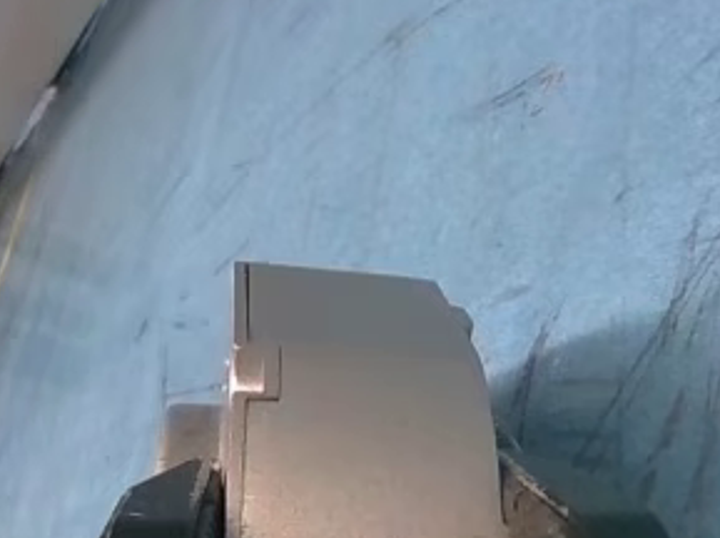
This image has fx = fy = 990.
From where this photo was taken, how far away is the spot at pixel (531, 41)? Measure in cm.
19.8

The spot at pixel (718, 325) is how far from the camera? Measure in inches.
5.1

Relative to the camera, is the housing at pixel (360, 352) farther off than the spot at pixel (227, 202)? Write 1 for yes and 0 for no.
0

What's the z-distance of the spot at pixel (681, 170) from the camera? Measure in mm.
148

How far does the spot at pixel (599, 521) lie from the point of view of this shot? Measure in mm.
78

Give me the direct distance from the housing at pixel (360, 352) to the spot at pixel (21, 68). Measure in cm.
78.1

